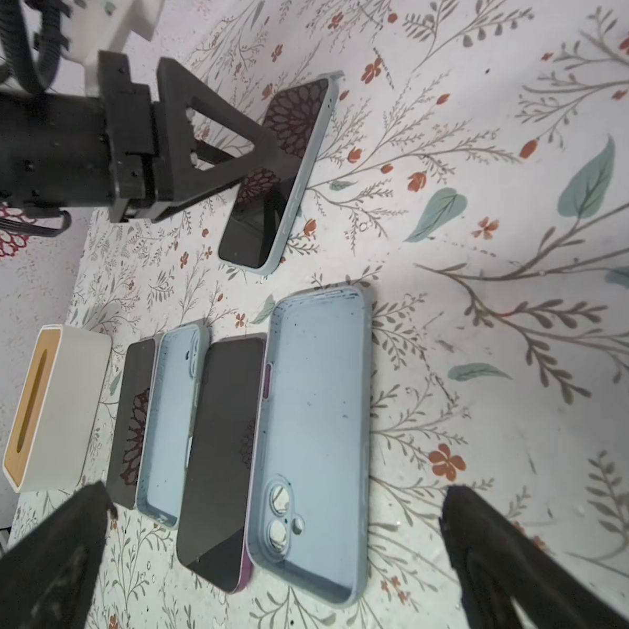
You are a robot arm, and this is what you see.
Query: If the image were cropped to keep only x < width / 2, would the bare phone @ (216, 486) be cut out?
Result: No
Query: Between the bare phone @ (216, 486) and the image centre, which has the smaller pixel x-coordinate, the centre or the object?
Result: The object
